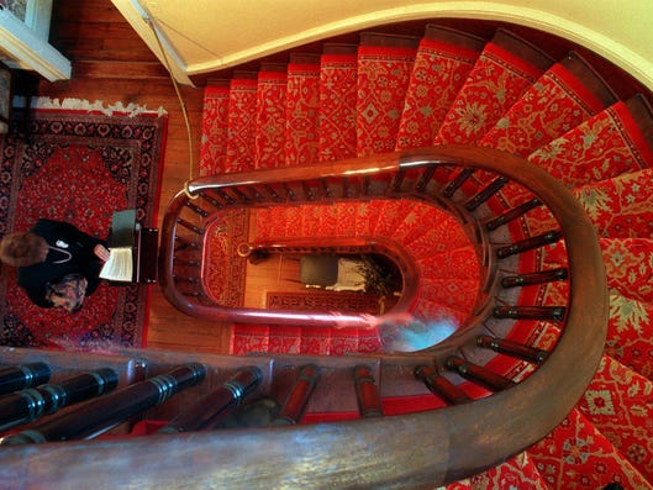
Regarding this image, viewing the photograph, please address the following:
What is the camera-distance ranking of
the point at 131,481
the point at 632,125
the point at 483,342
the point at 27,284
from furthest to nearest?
the point at 27,284 > the point at 632,125 > the point at 483,342 > the point at 131,481

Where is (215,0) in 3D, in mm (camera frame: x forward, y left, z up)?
(2529, 609, 1343)

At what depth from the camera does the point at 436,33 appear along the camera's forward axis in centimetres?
247

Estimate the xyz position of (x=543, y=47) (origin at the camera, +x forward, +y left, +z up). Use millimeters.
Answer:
(2236, -1072, 974)

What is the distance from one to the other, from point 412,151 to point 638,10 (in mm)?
1034

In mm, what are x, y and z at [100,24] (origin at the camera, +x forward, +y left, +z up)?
(3801, 1854, 1816)

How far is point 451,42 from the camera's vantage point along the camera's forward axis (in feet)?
8.08

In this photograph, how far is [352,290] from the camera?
4117mm

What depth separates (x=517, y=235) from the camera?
2165 mm

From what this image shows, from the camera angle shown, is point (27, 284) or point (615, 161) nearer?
point (615, 161)

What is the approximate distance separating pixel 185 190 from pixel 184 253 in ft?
3.64

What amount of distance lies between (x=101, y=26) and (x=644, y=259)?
4.14 m

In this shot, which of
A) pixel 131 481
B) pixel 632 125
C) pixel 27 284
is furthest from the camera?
pixel 27 284

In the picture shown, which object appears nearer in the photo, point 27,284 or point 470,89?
point 470,89

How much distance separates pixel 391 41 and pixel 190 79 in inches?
65.7

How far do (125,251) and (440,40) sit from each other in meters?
2.46

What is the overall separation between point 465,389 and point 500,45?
5.55 feet

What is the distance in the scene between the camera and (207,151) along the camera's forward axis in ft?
11.5

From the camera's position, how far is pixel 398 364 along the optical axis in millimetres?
1571

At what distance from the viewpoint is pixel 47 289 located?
2959mm

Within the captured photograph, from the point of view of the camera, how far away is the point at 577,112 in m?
2.13

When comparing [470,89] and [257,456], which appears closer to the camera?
[257,456]

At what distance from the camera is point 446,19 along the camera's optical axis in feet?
7.93
